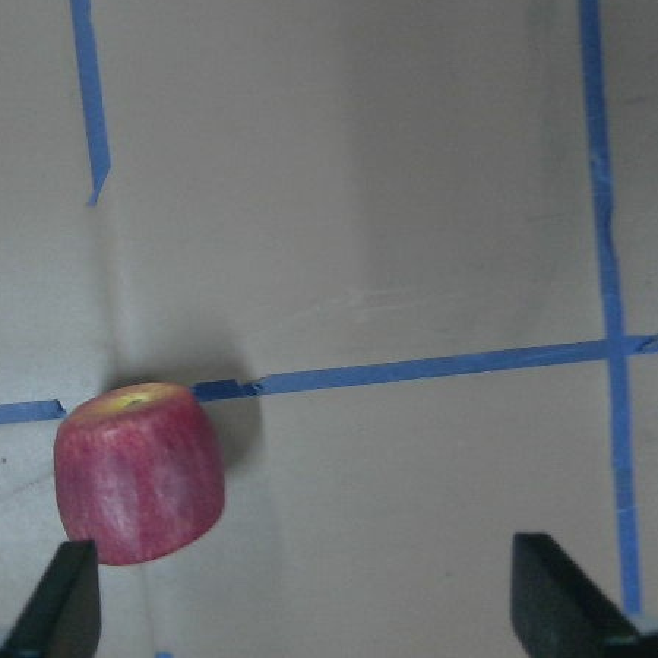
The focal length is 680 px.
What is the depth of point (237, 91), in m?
0.33
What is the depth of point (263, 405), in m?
0.34
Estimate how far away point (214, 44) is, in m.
0.33
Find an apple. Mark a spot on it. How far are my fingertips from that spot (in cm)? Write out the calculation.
Where the fingertips would meet: pixel (301, 556), depth ≈ 16.0 cm
Apple: pixel (135, 452), depth ≈ 28.2 cm
Forward = object depth − fingertip depth = 28.2 − 16.0 = 12.2 cm
Right of the fingertips ≈ -6.1 cm
Down from the fingertips ≈ 0.3 cm
Distance = √(forward² + right² + down²) = √(12.2² + (-6.1)² + 0.3²) = 13.6 cm
